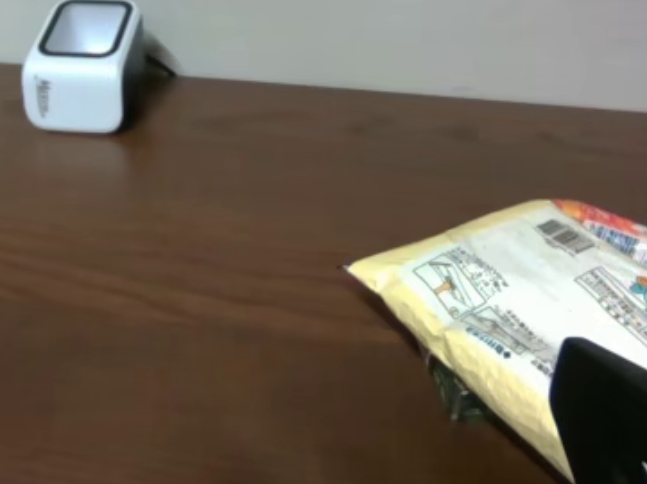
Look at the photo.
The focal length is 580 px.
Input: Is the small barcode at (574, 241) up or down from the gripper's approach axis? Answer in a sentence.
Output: In the gripper's own frame, pointing straight at the small barcode at (574, 241) requires the gripper to move down.
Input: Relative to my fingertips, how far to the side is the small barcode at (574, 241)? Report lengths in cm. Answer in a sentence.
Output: The lateral shift required before the jaws line up with the small barcode at (574, 241) is 16.8 cm to the right.
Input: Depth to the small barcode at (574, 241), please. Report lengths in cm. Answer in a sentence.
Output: Looking through the camera, the small barcode at (574, 241) is about 29.6 cm away.
